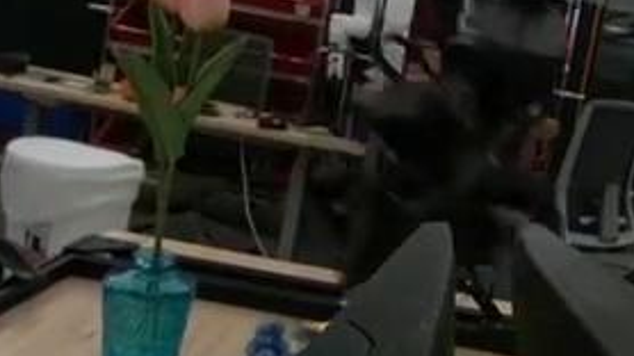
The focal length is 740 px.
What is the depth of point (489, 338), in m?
0.759
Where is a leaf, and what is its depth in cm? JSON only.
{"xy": [153, 94], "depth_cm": 51.8}
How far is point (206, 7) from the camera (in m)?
0.482
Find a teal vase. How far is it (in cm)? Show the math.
Position in the image: (149, 297)
Edge pixels: (103, 318), (188, 318)
Size in the image = 188 - 103 = 85 px
Physical size ≈ 6.2 cm
Distance = focal length · physical size / size in the image = 740 · 6.2 / 85 = 54.0 cm
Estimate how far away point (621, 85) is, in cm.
478.8
